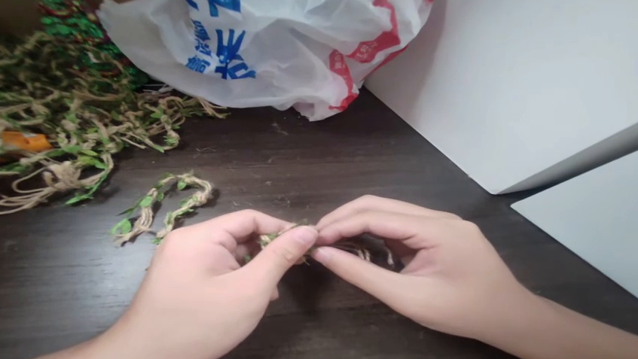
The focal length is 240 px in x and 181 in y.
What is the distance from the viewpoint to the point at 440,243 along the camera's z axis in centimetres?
12.9

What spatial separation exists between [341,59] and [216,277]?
1.094ft

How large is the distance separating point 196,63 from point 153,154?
13.0 cm

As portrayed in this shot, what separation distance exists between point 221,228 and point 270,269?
40 millimetres

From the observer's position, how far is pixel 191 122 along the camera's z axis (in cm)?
30.3

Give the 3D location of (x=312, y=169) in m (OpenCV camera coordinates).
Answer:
(-0.008, -0.013, 0.275)

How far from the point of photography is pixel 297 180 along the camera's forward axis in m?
0.26

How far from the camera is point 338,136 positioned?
1.088 feet

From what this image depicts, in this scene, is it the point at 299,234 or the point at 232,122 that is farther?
the point at 232,122

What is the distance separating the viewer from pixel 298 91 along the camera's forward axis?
301 mm

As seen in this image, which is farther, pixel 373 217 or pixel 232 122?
pixel 232 122

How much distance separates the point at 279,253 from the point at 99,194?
203mm

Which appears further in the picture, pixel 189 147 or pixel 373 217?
pixel 189 147

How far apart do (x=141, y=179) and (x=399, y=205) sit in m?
0.24

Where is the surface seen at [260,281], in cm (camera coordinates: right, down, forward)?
(-3.0, 6.9, 11.1)

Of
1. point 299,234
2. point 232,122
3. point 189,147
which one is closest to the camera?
point 299,234

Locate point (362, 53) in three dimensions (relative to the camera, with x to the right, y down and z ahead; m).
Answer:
(0.041, -0.169, 0.284)

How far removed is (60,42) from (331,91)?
31.4 centimetres

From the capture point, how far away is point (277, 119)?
0.33 meters

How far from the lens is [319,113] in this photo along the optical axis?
33.7 centimetres

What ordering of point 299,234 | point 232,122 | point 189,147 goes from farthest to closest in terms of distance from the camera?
point 232,122 > point 189,147 > point 299,234

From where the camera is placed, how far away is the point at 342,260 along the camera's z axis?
145 millimetres

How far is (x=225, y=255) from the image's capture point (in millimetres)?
118
